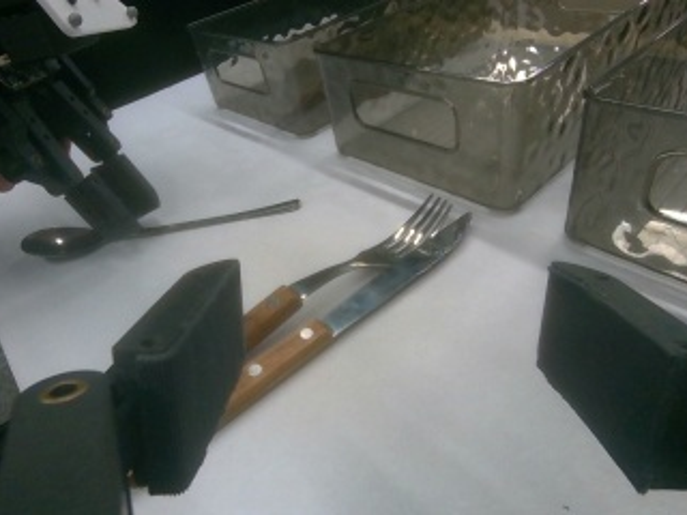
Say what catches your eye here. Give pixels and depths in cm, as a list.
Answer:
- knife (383, 284): 23.0 cm

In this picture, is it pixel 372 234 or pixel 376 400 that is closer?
pixel 376 400

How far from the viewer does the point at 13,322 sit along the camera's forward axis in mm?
265

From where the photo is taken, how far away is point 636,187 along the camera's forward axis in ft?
0.638

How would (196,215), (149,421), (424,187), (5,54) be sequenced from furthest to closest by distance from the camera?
(196,215) → (424,187) → (5,54) → (149,421)

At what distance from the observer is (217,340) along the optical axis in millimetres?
83

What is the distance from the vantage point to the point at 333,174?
330 millimetres

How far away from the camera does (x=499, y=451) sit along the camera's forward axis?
0.164 metres

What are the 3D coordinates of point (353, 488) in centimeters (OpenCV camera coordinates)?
(0.3, 8.1, 16.4)

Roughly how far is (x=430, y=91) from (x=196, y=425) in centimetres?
22.1

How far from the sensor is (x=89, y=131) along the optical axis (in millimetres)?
289

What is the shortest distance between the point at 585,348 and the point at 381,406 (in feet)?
0.374

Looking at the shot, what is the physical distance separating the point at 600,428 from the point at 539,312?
5.29 inches

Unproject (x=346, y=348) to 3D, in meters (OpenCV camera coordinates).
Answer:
(0.001, 0.041, 0.211)

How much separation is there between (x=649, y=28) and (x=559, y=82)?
0.352 ft

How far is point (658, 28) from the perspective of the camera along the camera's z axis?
0.294m

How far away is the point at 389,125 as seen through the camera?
11.45 inches

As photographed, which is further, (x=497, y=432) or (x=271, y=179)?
(x=271, y=179)
